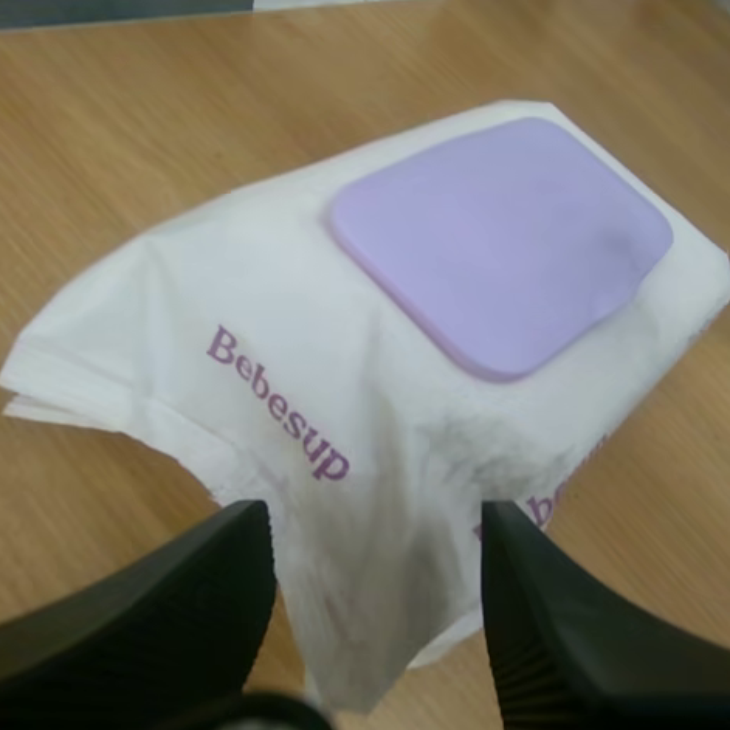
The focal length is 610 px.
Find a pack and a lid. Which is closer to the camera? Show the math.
Pack: pixel (245, 382), depth ≈ 13.4 cm
Lid: pixel (498, 242), depth ≈ 16.2 cm
Comparison: 13.4 < 16.2
Answer: pack
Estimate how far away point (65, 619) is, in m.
0.069
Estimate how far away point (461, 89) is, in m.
0.344
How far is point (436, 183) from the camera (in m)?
0.164
